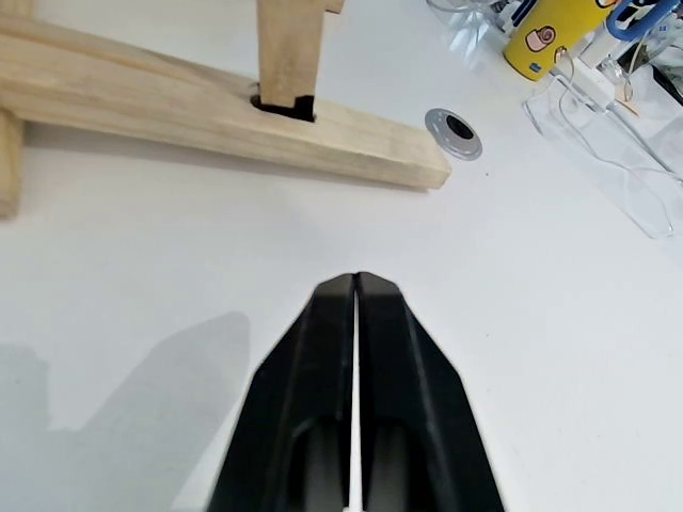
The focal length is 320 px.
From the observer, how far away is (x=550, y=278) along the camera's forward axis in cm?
24.0

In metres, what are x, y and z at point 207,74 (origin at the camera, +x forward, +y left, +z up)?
(0.150, 0.064, 0.091)

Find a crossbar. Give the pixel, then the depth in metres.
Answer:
(288,42), 0.140 metres

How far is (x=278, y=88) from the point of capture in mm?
152

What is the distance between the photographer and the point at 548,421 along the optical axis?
0.176m

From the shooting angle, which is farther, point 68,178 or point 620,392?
point 620,392

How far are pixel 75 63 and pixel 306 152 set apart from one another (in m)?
0.096

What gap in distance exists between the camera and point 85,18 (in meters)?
0.179

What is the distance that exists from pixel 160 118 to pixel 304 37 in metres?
0.070

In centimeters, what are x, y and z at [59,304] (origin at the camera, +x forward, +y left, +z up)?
(11.3, 10.0, -1.2)

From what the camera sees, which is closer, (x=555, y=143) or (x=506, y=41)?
(x=555, y=143)

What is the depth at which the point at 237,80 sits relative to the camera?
158 millimetres

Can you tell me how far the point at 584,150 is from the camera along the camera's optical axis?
39.9cm

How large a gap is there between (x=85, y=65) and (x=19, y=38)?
0.96 inches

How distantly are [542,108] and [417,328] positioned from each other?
1.532ft

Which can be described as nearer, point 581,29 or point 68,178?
point 68,178

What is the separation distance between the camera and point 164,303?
4.97 inches

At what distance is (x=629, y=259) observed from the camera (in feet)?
1.010
